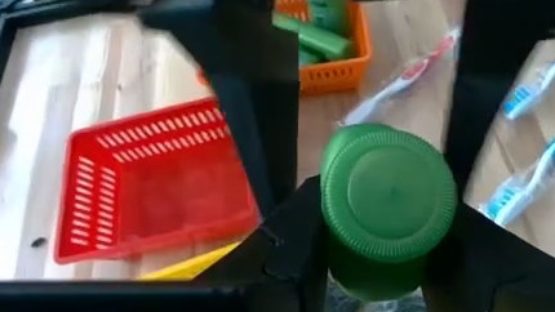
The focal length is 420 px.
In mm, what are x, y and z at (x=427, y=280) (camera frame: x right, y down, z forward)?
(31, 26, 86)

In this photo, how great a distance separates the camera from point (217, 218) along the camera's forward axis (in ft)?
1.208

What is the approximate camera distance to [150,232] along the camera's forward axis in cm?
37.8

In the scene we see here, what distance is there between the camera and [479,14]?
3.59 inches

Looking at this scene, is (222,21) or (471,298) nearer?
(471,298)

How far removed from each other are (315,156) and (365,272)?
296mm

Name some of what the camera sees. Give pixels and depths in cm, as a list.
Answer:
- stubby green plastic bottle [387,205]: 7.3 cm
- red basket [150,179]: 40.3 cm

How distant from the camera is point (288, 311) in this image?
55 millimetres

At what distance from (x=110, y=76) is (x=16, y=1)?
18.1 centimetres

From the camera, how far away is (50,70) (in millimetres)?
500

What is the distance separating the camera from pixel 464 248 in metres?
0.068

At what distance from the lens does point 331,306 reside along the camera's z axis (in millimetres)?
309

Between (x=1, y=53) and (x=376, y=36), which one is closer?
(x=376, y=36)

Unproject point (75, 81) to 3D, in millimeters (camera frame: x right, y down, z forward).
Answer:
(-218, -82, 483)

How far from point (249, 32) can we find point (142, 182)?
0.995ft

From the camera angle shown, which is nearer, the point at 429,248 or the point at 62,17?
the point at 429,248

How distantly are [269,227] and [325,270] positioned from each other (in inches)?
0.76

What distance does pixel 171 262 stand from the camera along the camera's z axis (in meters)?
0.361
